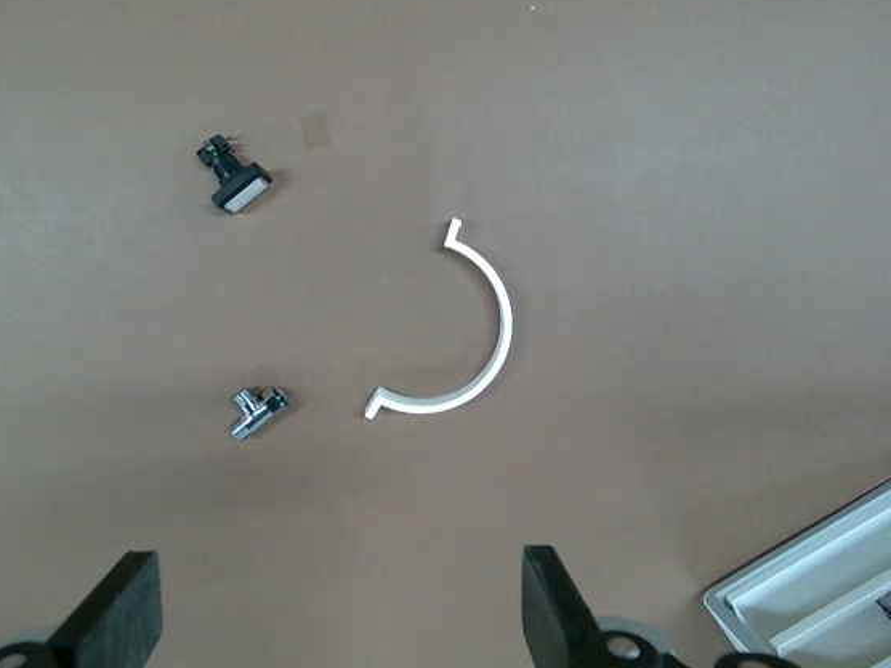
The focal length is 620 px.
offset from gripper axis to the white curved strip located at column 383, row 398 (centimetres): 1 to the right, then 4 down
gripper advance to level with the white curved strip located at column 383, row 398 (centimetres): 40
